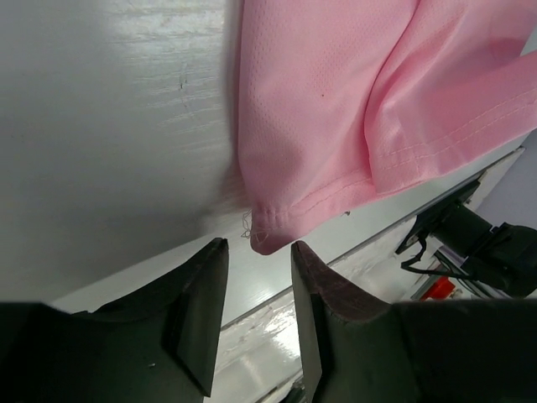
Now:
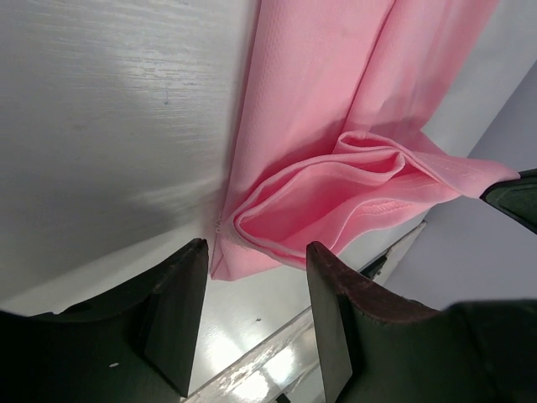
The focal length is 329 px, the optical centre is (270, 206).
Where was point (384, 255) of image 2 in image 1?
[477, 179]
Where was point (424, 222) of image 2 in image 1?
[521, 147]
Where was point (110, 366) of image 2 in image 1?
on the gripper
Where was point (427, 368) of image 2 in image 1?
on the gripper
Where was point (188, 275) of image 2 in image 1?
on the gripper
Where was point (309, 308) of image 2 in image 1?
[395, 225]
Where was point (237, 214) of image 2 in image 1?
moved
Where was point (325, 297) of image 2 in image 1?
on the gripper
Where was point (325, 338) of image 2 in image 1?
on the gripper
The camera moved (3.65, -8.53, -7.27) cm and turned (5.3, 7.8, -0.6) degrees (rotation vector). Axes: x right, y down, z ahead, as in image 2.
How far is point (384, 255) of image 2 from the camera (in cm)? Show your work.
In image 1: (477, 179)
Lens distortion: small
Without the rotation = (477, 179) rotated by (-5.3, -7.8, 0.6) degrees = (419, 212)
Shift in y = 212 - 255 = -43 px
Pixels from centre = 212 - 206 = 6 px
Depth = (focal length * move down - pixels from centre * move ahead) / shift = (329 * (-8.53) - 6 * (-7.27)) / (-43) = (-2806.37 - (-43.62)) / (-43) = -2762.75 / (-43) = 64.2 cm
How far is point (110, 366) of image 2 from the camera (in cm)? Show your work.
In image 1: it moves with the camera, so can't triangulate
Depth by eye ~ 5.9 cm
